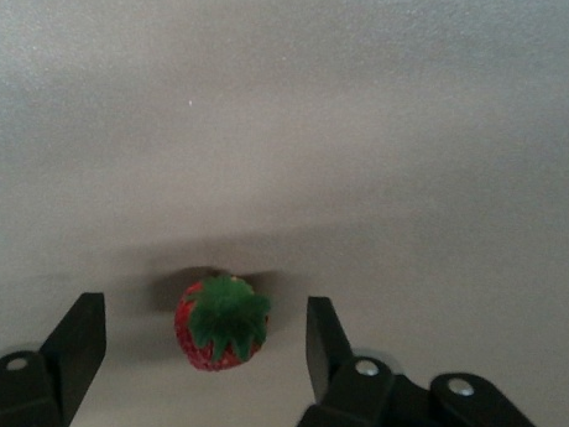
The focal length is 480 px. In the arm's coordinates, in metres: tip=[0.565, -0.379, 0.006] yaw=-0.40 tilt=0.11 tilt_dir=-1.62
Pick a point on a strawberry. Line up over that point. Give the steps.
Strawberry: pixel (223, 322)
Spot straight below the gripper: (205, 334)
Offset right in the picture: about 0.006 m
Offset up in the picture: about 0.009 m
Picture right, in the arm's axes = (cos(yaw), sin(yaw)) = (cos(-0.40), sin(-0.40)) = (0.921, -0.389)
Picture up, in the arm's axes = (-sin(yaw), cos(yaw)) = (0.389, 0.921)
Move = offset right * picture right + offset up * picture up = 0.006 * (0.921, -0.389) + 0.009 * (0.389, 0.921) = (0.009, 0.006) m
Goal = tip + move = (0.565, -0.379) + (0.009, 0.006) = (0.574, -0.373) m
Length of the move = sqrt(0.009^2 + 0.006^2) = 0.011 m
Lined up before moving (within 0.02 m)? 0.011 < 0.02, so yes
